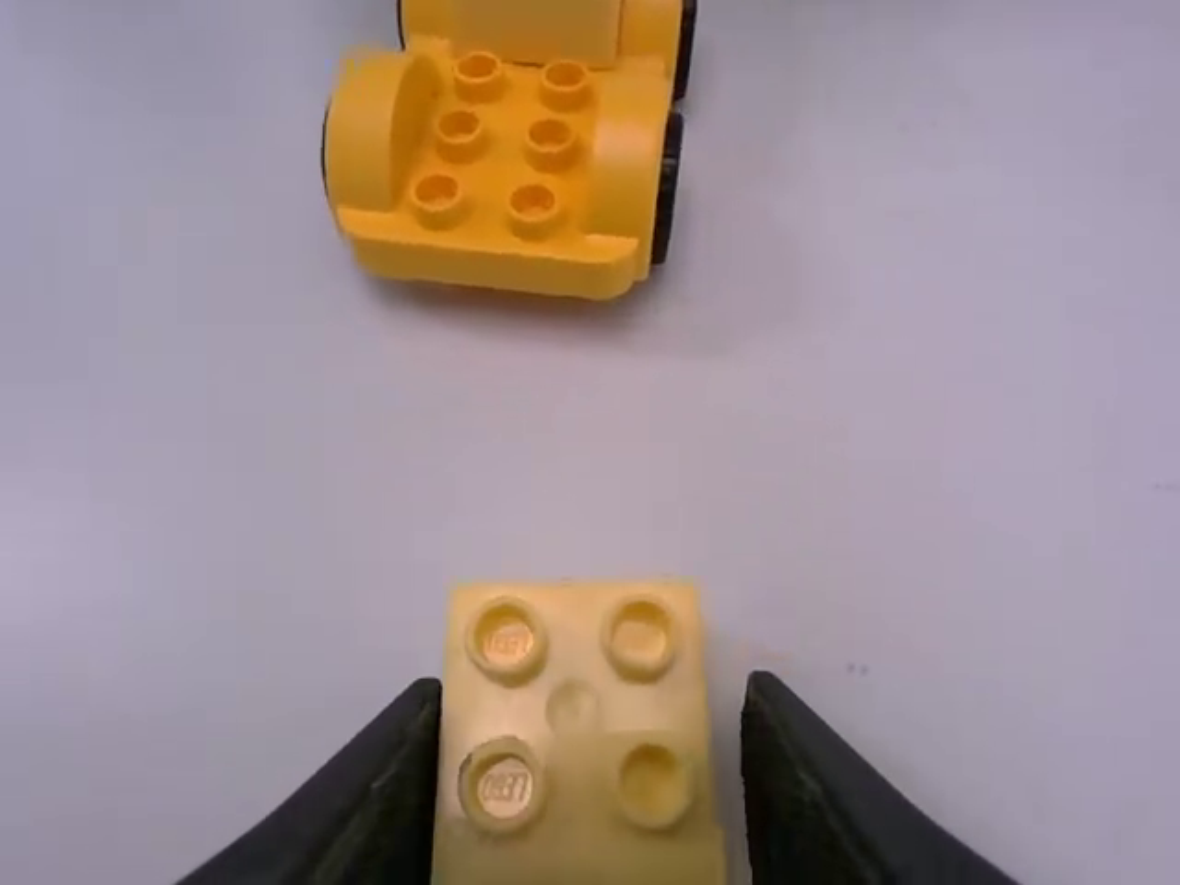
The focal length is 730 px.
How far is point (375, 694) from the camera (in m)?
0.105
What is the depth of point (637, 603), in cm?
9.0
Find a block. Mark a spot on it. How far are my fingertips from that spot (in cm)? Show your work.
Where the fingertips would meet: pixel (597, 716), depth ≈ 9.5 cm
Block: pixel (576, 769), depth ≈ 8.2 cm
Forward = object depth - fingertip depth = 8.2 - 9.5 = -1.3 cm
Right of the fingertips ≈ -0.3 cm
Down from the fingertips ≈ 0.1 cm
Total distance = sqrt(forward^2 + right^2 + down^2) = sqrt((-1.3)^2 + (-0.3)^2 + 0.1^2) = 1.3 cm
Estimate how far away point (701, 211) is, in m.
0.150
